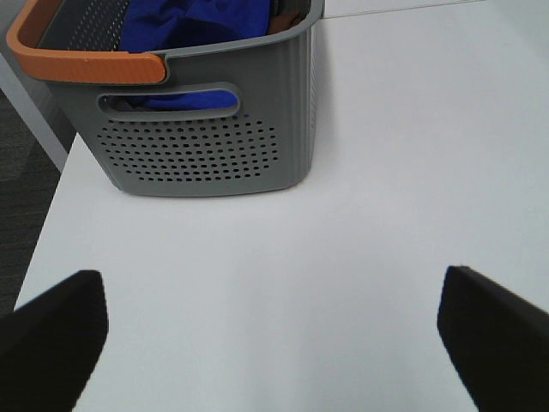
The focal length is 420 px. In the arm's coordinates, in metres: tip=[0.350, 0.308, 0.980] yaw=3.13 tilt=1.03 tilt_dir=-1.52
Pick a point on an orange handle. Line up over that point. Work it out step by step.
Orange handle: at (81, 63)
Spot straight below the gripper: below the picture
Offset right in the picture ≈ -0.151 m
Offset up in the picture ≈ 0.221 m
Picture right, in the arm's axes = (cos(yaw), sin(yaw)) = (cos(3.13), sin(3.13)) = (-1.000, 0.012)
Picture up, in the arm's axes = (-sin(yaw), cos(yaw)) = (-0.012, -1.000)
Move = offset right × picture right + offset up × picture up = -0.151 × (-1.000, 0.012) + 0.221 × (-0.012, -1.000) = (0.148, -0.223) m
Goal = tip + move = (0.350, 0.308) + (0.148, -0.223) = (0.498, 0.085) m
Length of the move = √(0.148² + (-0.223)²) = 0.268 m
Lined up before the move (within 0.02 m)? 0.268 ≥ 0.02, so no
